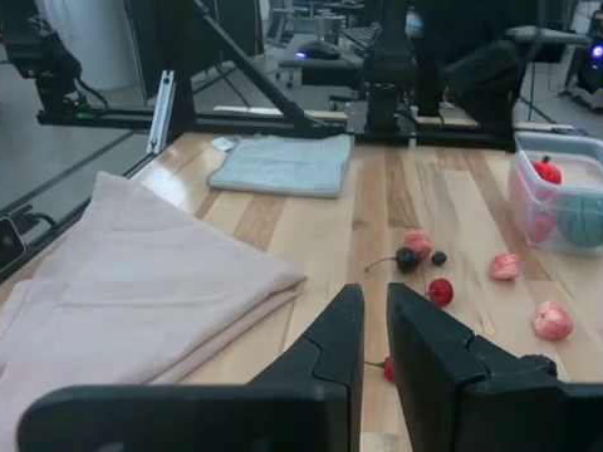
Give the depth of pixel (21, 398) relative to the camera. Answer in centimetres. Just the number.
27.0

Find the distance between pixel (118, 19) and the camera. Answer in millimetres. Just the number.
3630

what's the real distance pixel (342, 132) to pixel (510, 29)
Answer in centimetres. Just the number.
41.8

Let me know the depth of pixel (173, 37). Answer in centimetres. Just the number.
67.2

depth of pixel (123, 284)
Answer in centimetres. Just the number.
38.0

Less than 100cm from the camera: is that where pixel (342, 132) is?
yes

